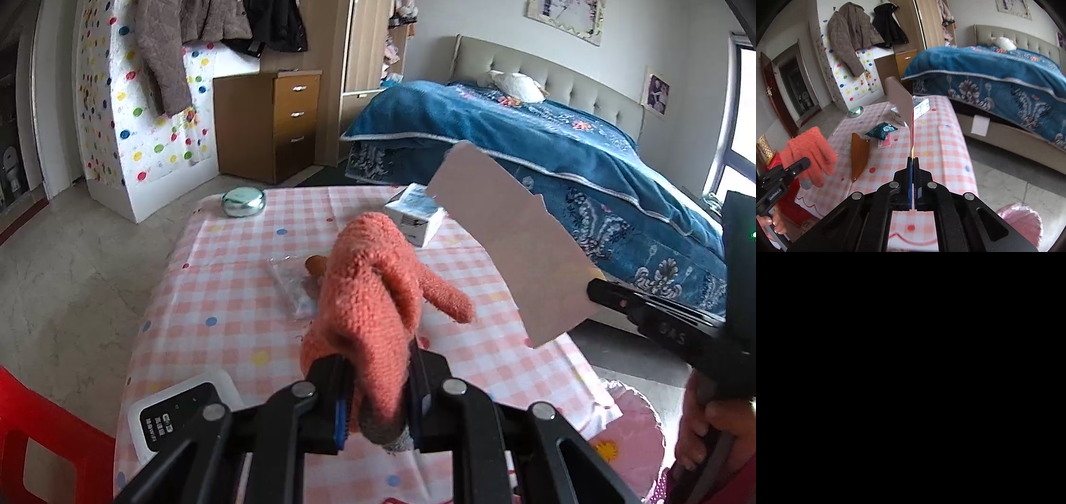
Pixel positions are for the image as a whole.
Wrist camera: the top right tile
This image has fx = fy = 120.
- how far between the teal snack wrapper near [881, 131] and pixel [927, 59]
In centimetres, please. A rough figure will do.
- 37 centimetres.
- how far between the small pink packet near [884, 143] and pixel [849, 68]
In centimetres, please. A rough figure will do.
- 126 centimetres.
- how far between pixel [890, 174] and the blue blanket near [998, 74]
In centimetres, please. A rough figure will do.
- 47 centimetres.
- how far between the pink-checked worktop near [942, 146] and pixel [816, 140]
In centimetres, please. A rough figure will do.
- 25 centimetres.
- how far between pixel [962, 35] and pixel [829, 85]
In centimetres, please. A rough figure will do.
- 260 centimetres.
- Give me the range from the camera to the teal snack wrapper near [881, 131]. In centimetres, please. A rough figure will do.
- 30 centimetres.
